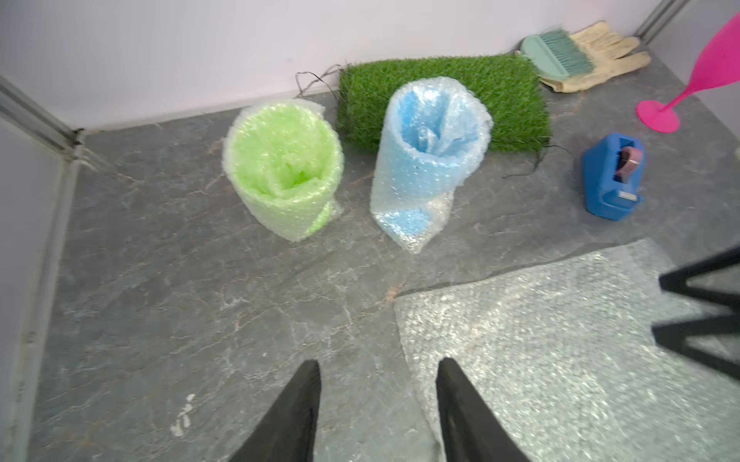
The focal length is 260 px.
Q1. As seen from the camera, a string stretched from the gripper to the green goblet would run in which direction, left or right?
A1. left

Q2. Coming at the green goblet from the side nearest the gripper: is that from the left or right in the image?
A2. right

